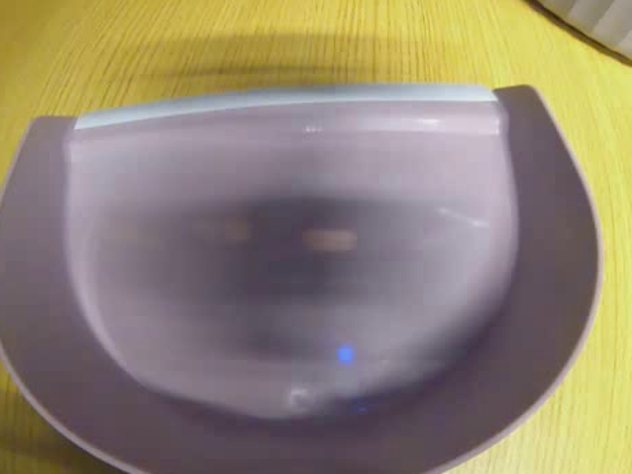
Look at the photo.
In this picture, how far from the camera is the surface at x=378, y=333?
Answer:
about 6 in
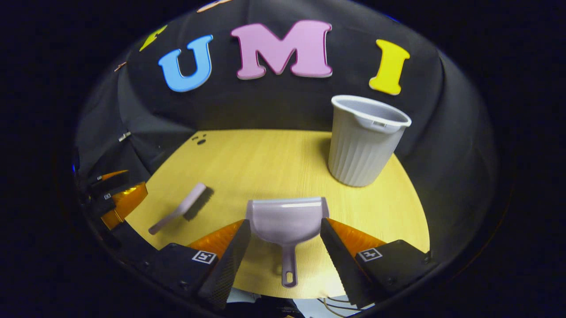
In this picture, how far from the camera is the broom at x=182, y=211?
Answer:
about 11 in
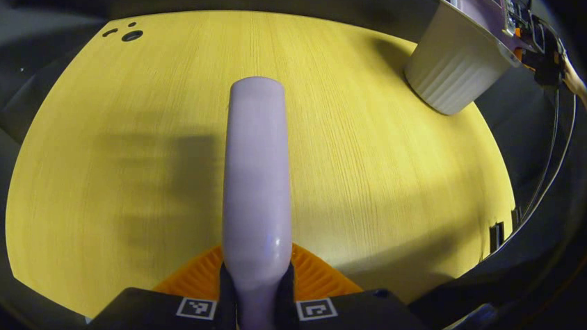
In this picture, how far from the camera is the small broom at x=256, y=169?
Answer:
about 5 in
